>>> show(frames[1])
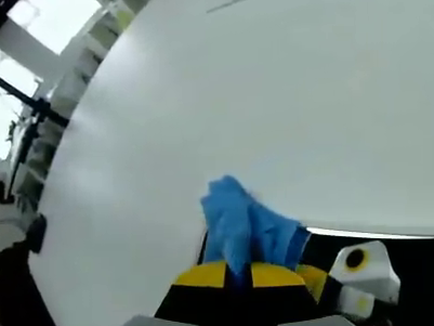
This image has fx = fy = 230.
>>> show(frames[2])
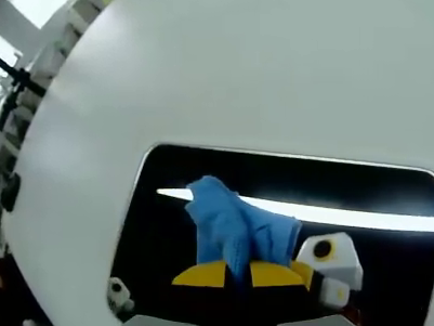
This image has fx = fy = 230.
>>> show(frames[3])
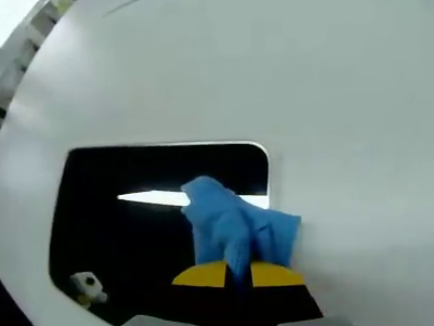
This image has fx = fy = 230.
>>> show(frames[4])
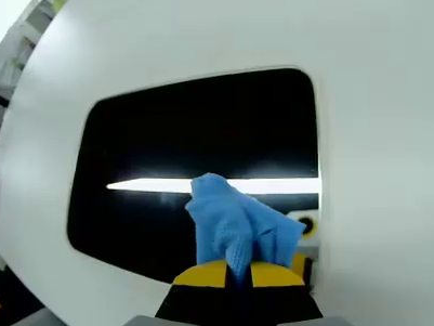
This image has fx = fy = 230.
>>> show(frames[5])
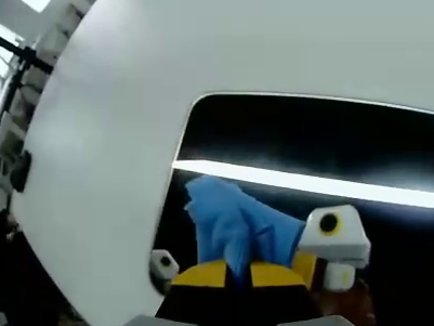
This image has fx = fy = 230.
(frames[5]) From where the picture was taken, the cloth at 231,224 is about 11.0 cm away.
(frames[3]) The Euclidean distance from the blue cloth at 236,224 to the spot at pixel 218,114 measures 9.4 cm.
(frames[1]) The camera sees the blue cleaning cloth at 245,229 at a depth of 10.8 cm.
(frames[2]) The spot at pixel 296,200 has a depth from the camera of 13.0 cm.
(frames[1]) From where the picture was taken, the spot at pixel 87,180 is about 31.6 cm away.
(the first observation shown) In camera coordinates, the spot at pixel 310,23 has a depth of 18.8 cm.
